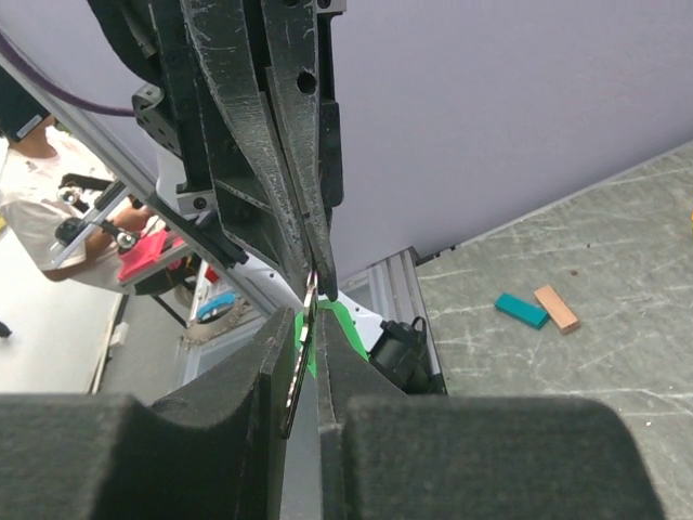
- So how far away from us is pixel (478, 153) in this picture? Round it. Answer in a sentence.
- From the lens, pixel (478, 153) is about 77 cm away.
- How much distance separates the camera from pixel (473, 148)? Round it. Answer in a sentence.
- In camera coordinates, pixel (473, 148) has a depth of 76 cm.
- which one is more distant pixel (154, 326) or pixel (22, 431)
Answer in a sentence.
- Comparing pixel (22, 431) and pixel (154, 326), the more distant object is pixel (154, 326).
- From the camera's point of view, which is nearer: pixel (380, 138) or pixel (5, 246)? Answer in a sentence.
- Comparing pixel (380, 138) with pixel (5, 246), the nearer to the camera is pixel (380, 138).
